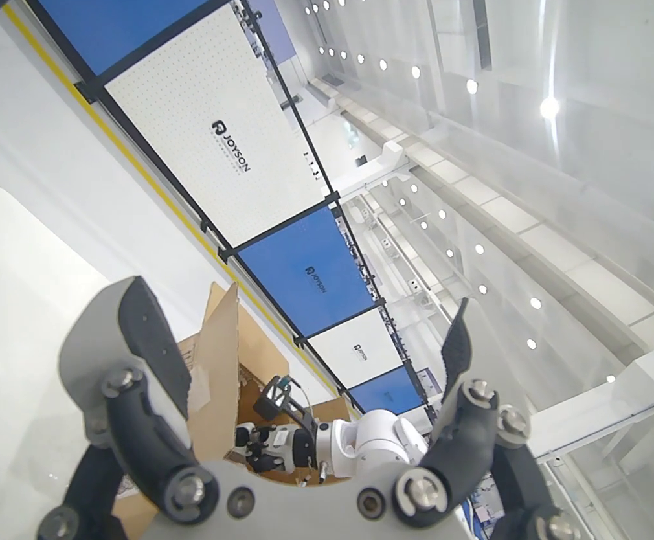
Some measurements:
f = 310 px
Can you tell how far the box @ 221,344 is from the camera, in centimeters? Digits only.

36.5

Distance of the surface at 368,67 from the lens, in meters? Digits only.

7.825

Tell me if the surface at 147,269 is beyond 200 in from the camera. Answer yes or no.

No

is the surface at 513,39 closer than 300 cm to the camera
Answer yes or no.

No

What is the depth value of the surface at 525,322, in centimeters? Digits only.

616.6

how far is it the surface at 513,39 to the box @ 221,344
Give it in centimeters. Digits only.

587.2

